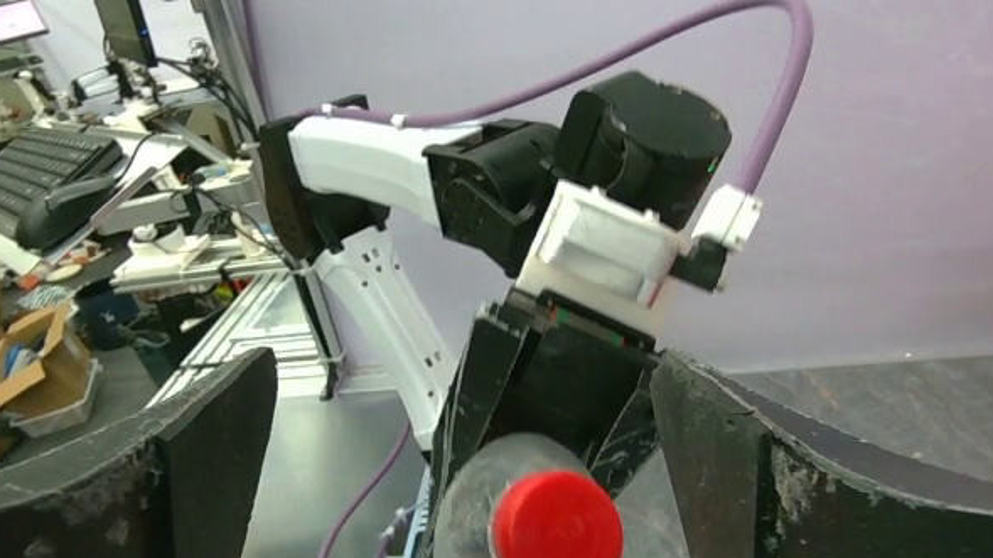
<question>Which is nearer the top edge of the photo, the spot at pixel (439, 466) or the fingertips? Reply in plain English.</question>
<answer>The fingertips are closer to the top edge than the spot at pixel (439, 466).</answer>
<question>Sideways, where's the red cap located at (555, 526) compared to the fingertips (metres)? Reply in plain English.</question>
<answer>The horizontal offset in the image from the tool tip to the red cap located at (555, 526) is 0.022m right.</answer>
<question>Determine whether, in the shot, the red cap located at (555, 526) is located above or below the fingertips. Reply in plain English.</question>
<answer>In the shot, the red cap located at (555, 526) is below the fingertips.</answer>
